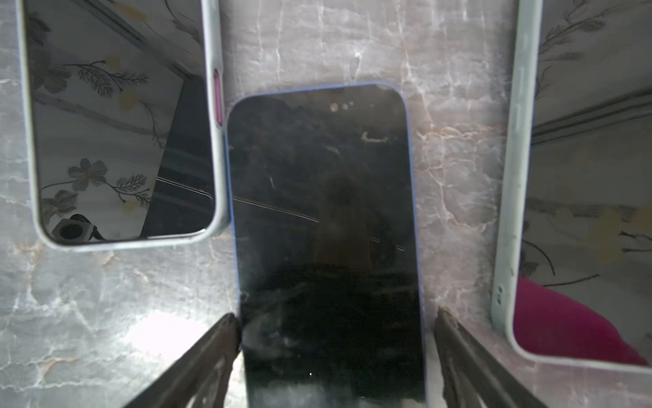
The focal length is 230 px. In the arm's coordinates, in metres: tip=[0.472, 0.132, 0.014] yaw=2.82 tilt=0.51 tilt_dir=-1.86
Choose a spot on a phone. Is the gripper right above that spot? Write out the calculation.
Phone: at (320, 169)
Spot straight below the gripper: (331, 327)
Gap right in the picture ≈ -0.004 m
Gap up in the picture ≈ 0.060 m
Picture right, in the arm's axes = (cos(yaw), sin(yaw)) = (cos(2.82), sin(2.82)) = (-0.949, 0.316)
Picture up, in the arm's axes = (-sin(yaw), cos(yaw)) = (-0.316, -0.949)
Move = gap right * picture right + gap up * picture up = -0.004 * (-0.949, 0.316) + 0.060 * (-0.316, -0.949) = (-0.015, -0.058) m
Goal = tip + move = (0.472, 0.132) + (-0.015, -0.058) = (0.457, 0.074) m
Length of the move = sqrt((-0.015)^2 + (-0.058)^2) = 0.060 m
Lined up (within 0.02 m)? 0.060 >= 0.02, so no
